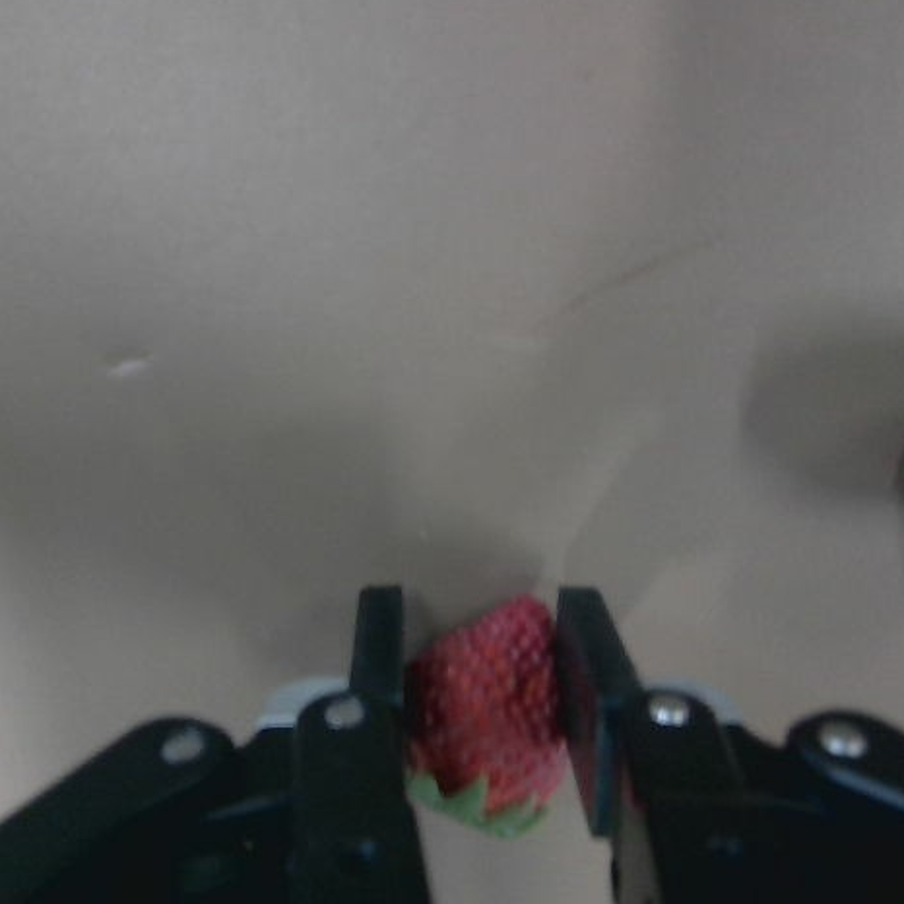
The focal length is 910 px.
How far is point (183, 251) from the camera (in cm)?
16.2
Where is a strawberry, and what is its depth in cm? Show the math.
Location: (485, 743)
Edges: (408, 727), (556, 711)
Size in pixels = sqrt((556 - 408)^2 + (727 - 711)^2) = 149 px
True size ≈ 1.9 cm
Distance from the camera = focal length * true size / size in pixels = 910 * 1.9 / 149 = 11.6 cm
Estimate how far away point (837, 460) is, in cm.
18.0
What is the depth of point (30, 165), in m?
0.155
